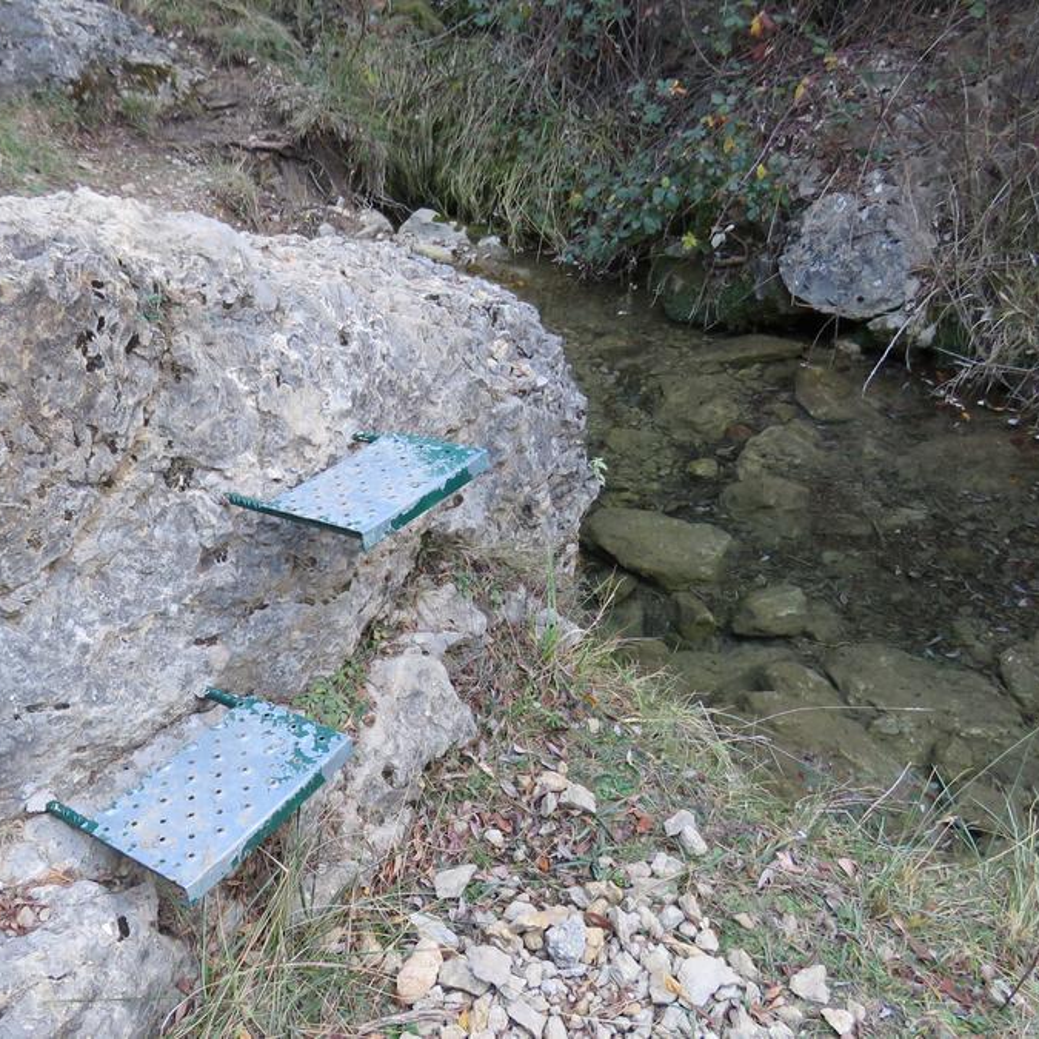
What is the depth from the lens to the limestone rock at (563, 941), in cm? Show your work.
Opposite edges: (569, 915), (569, 968)
Actual size across the view ≈ 9.9 cm
Apparent size = 968 - 915 = 53 px
Focal length ≈ 1020 px
Distance = focal length * actual size / apparent size = 1020 * 9.9 / 53 = 190.5 cm
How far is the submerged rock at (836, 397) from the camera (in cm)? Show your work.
Opposite edges: (793, 388), (869, 411)
Actual size across the view ≈ 35.7 cm
Apparent size = sqrt((869 - 793)^2 + (411 - 388)^2) = 79 px
Distance = focal length * actual size / apparent size = 1020 * 35.7 / 79 = 460.9 cm
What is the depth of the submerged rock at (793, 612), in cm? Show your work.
Opposite edges: (731, 617), (842, 622)
Actual size across the view ≈ 36.7 cm
Apparent size = sqrt((842 - 731)^2 + (622 - 617)^2) = 111 px
Distance = focal length * actual size / apparent size = 1020 * 36.7 / 111 = 337.2 cm
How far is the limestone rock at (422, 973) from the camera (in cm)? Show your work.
Opposite edges: (439, 946), (398, 1001)
Actual size across the view ≈ 12.2 cm
Apparent size = sqrt((439 - 398)^2 + (1001 - 946)^2) = 69 px
Distance = focal length * actual size / apparent size = 1020 * 12.2 / 69 = 180.3 cm
